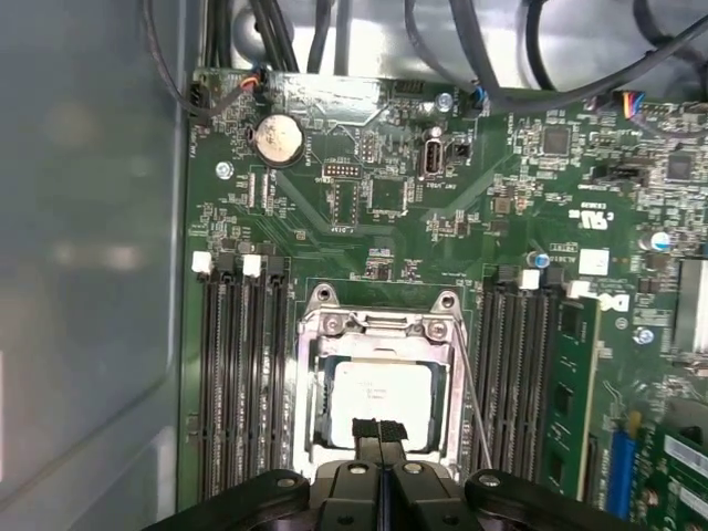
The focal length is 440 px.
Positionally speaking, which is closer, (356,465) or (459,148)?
(356,465)

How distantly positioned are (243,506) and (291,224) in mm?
124

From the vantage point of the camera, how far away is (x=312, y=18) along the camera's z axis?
20.6 centimetres

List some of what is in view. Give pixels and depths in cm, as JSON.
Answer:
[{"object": "thin metal lever", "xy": [477, 407], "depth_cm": 20.2}, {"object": "cpu", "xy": [381, 391], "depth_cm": 19.4}, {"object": "green motherboard", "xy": [365, 206], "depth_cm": 19.6}]

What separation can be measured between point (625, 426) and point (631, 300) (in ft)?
0.196

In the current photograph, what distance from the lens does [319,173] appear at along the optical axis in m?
0.195

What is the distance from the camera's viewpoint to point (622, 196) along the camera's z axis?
0.199m

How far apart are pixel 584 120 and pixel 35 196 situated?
0.209m

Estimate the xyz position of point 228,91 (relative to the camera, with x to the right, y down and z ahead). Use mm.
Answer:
(-55, -79, 191)

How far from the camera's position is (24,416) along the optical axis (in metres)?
0.103

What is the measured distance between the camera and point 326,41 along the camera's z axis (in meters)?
0.206

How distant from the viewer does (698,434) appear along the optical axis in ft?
0.543

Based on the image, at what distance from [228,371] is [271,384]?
2.0 centimetres

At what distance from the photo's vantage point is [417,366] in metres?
0.194

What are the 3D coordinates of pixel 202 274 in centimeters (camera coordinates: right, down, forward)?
(-6.3, 0.2, 18.2)

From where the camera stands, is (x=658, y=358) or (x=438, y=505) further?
(x=658, y=358)

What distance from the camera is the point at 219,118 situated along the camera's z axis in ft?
0.631

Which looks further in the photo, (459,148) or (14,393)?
(459,148)
